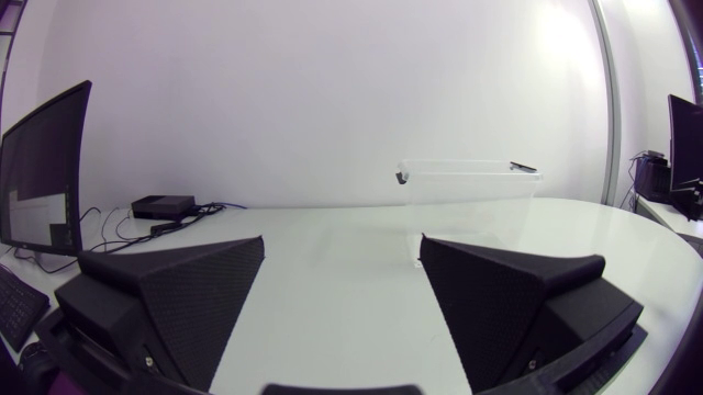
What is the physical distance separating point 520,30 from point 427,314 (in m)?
1.06

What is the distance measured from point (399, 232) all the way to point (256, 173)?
490 millimetres

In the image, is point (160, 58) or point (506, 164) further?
point (160, 58)

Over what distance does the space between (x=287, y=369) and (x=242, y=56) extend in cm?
83.5

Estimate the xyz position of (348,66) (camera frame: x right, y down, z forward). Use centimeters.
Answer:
(2.4, -35.2, 72.2)

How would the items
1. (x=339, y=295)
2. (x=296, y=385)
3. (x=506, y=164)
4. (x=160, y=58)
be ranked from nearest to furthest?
(x=296, y=385) → (x=339, y=295) → (x=506, y=164) → (x=160, y=58)

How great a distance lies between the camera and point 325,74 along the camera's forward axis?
0.73m

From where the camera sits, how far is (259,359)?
0.23m

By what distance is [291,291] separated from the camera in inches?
14.64

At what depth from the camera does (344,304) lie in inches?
13.28

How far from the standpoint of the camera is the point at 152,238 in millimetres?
524

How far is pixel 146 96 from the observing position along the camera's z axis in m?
0.72

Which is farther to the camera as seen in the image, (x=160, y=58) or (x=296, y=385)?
(x=160, y=58)

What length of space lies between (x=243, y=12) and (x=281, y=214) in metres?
0.70

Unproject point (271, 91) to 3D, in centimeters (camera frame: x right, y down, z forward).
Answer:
(-22.0, -27.8, 73.6)

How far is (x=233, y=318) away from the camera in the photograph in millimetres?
73

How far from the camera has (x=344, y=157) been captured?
78.4 centimetres

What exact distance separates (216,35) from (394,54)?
2.011 ft

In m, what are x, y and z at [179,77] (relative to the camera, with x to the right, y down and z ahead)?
(-0.587, -0.370, 0.712)

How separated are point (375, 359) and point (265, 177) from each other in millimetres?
668

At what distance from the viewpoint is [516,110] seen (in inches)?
29.42

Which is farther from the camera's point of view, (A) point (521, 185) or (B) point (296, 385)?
(A) point (521, 185)

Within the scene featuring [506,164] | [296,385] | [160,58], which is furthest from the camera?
[160,58]
